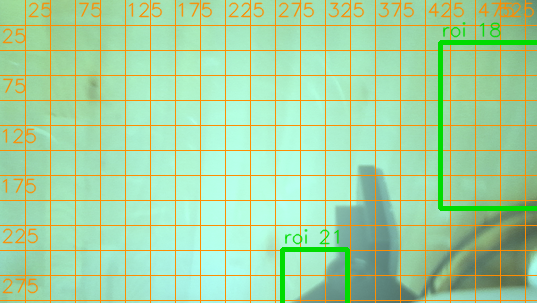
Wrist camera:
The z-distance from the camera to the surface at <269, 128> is 36cm.
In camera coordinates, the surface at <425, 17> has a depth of 33cm.
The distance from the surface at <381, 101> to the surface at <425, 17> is 7cm.
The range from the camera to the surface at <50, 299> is 41cm.
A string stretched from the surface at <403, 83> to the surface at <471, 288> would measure 17cm.
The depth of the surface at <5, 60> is 36cm.
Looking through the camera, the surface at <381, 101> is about 35cm away.
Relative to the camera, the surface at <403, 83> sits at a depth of 34cm.
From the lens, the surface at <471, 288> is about 35cm away.
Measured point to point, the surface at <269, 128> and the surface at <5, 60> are 19cm apart.
